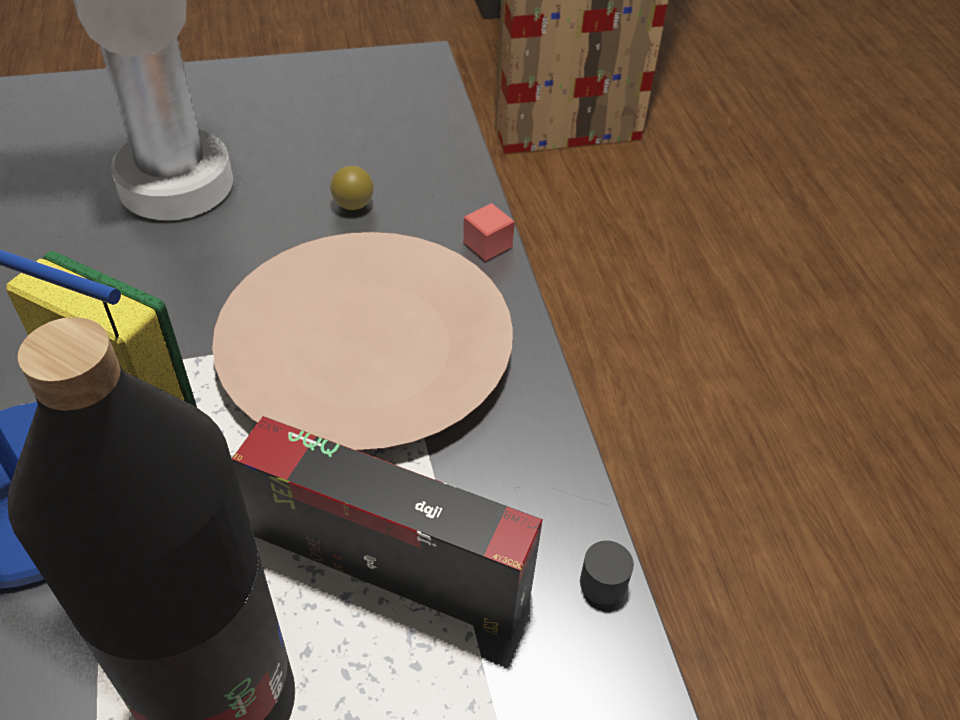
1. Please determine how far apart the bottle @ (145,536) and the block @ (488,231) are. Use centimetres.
50.1
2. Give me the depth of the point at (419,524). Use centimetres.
53.5
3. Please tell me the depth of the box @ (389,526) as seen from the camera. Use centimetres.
54.1
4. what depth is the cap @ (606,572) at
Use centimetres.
58.8
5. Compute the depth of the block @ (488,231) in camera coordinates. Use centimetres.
79.9
